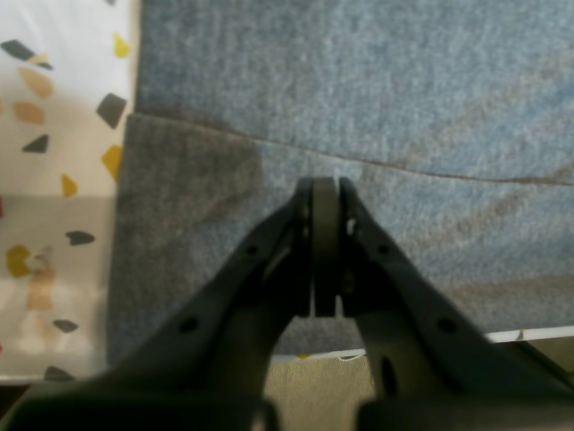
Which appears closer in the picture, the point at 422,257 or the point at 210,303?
the point at 210,303

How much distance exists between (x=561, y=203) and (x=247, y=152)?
0.178m

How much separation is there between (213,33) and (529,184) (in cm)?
17.3

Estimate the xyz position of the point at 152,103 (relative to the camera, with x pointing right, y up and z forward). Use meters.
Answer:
(-0.051, 0.043, 0.131)

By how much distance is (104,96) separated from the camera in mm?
129

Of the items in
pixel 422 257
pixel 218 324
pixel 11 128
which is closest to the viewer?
pixel 218 324

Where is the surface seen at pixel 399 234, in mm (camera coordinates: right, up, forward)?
(58, -10, 162)

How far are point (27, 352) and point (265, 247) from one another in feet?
0.396

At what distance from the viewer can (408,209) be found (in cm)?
15.9

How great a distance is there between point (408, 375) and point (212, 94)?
4.69 inches

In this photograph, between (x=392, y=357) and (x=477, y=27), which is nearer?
(x=392, y=357)

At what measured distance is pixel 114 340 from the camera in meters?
0.148

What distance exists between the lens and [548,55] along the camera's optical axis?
148 millimetres

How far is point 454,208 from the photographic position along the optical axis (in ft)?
0.531

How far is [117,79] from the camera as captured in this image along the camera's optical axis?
0.420ft

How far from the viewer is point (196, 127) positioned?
13.5 centimetres

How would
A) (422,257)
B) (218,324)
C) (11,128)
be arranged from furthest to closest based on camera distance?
(422,257)
(11,128)
(218,324)

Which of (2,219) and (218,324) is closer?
(218,324)

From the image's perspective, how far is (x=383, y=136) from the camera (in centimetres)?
14.7

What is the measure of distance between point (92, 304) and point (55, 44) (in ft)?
0.329

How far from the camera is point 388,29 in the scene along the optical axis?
13.6 centimetres

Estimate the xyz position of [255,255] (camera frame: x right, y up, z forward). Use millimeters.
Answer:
(-8, -11, 86)

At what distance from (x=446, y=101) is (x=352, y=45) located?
0.052 m
